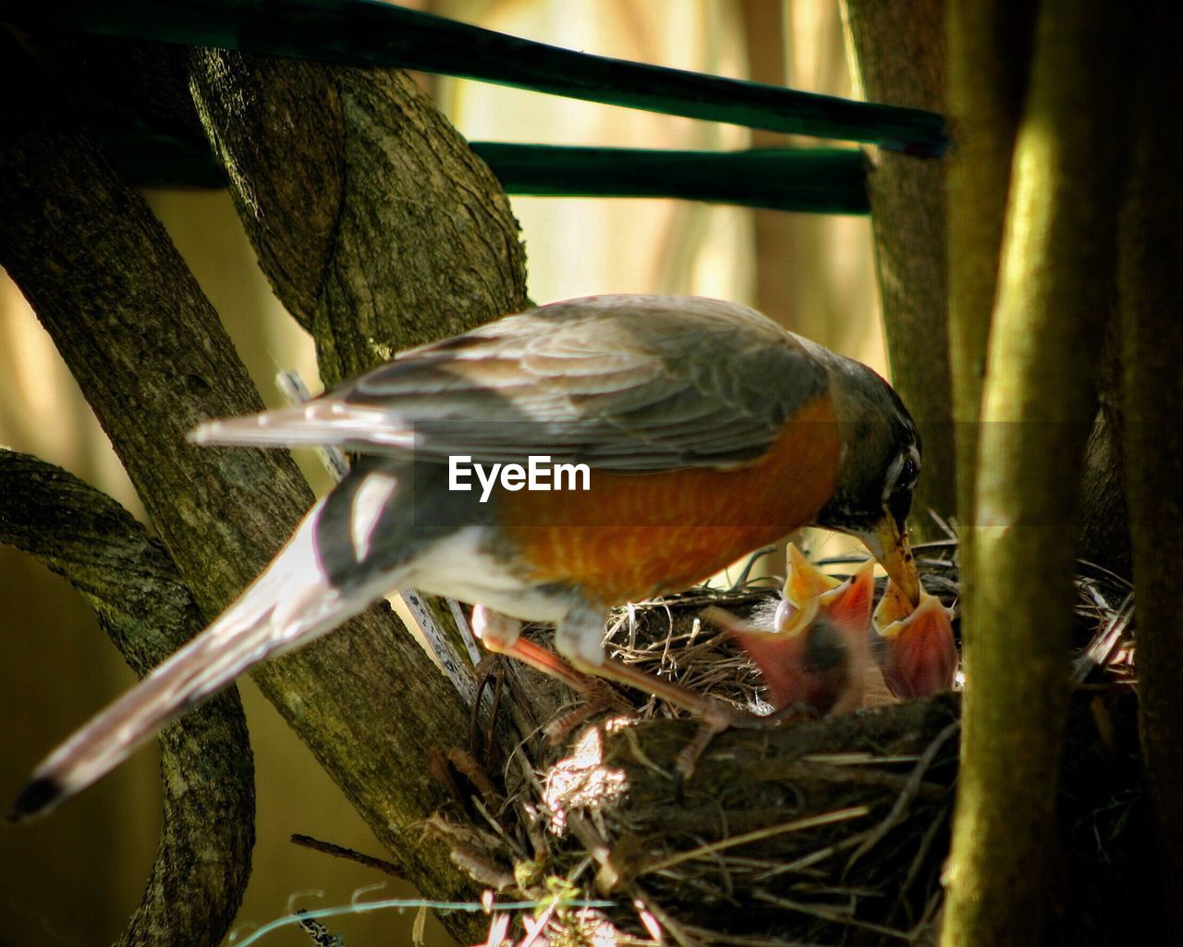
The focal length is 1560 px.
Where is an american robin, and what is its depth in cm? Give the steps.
Pixel: (554, 552)
Edges: (22, 793), (882, 381)
Span in pixels = √((882 − 22)² + (793 − 381)²) = 954 px
Real span ≈ 22.5 cm
Depth = focal length × real span ÷ span in pixels = 1560 × 22.5 ÷ 954 = 36.8 cm
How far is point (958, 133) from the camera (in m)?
0.285
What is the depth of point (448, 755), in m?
0.385
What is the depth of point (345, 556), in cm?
34.8
